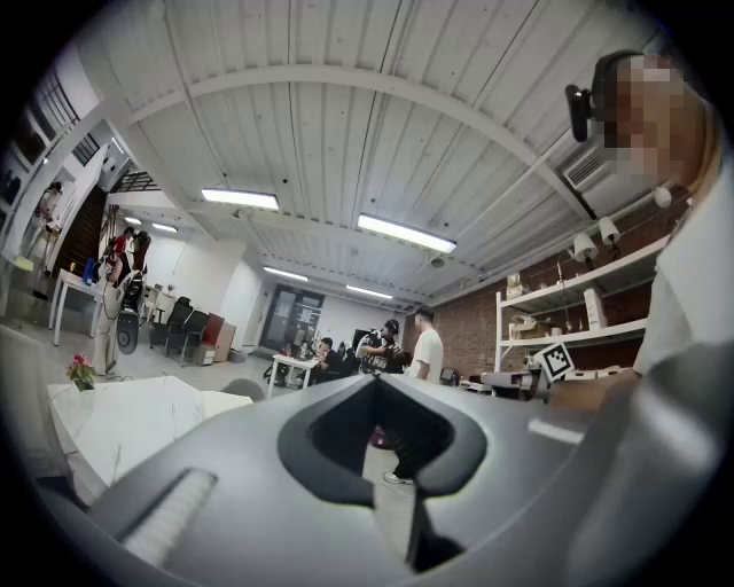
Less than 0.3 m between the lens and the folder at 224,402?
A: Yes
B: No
B
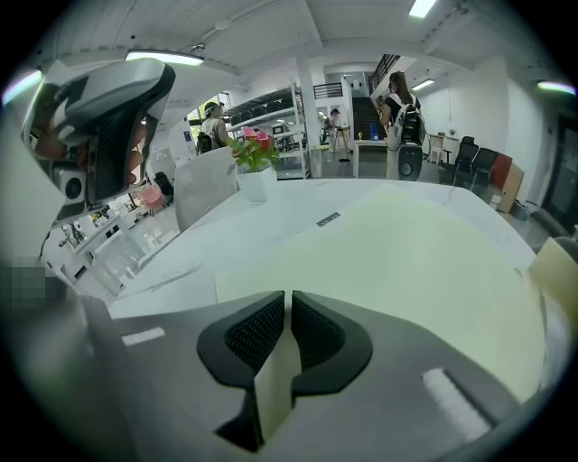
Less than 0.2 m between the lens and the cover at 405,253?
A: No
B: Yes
B
